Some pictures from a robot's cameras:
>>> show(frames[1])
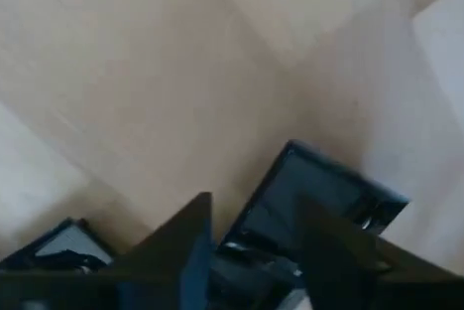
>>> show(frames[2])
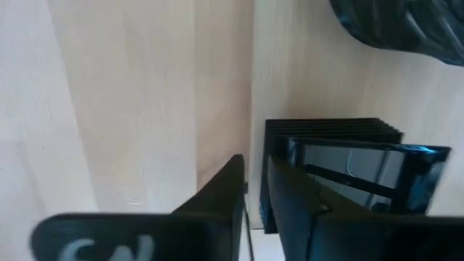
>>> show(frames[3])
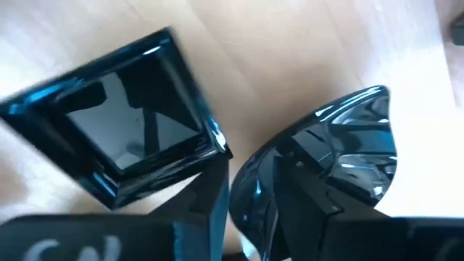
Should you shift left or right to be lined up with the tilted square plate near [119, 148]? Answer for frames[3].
left
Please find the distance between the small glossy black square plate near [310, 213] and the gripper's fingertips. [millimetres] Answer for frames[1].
24 mm
